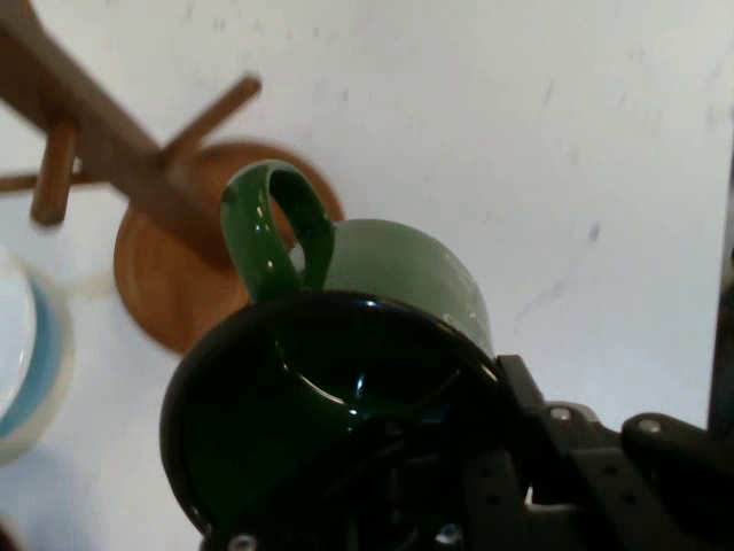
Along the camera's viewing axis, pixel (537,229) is 0.415 m out.
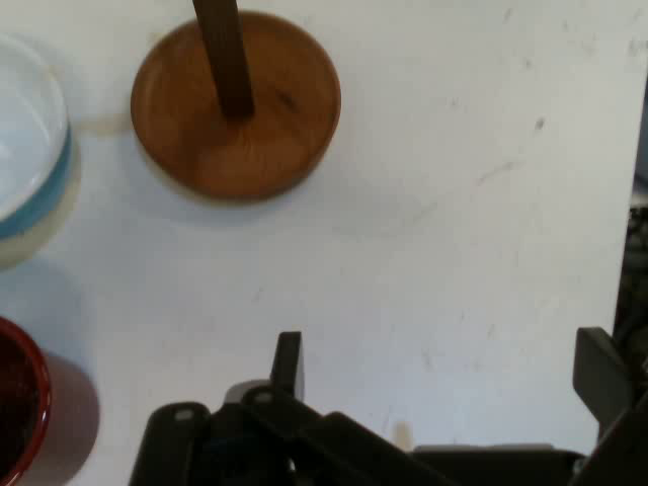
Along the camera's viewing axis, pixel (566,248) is 0.413 m out.
